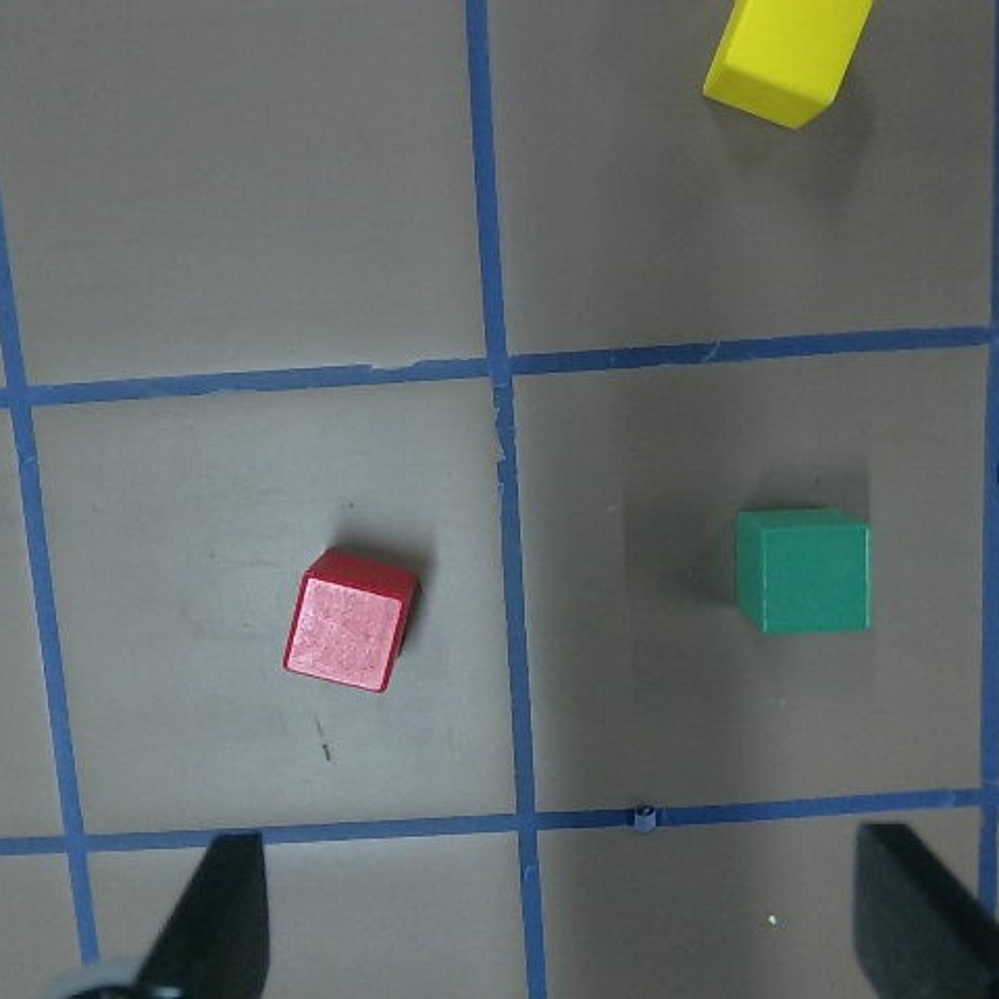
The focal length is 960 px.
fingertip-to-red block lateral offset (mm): left 71
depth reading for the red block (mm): 443
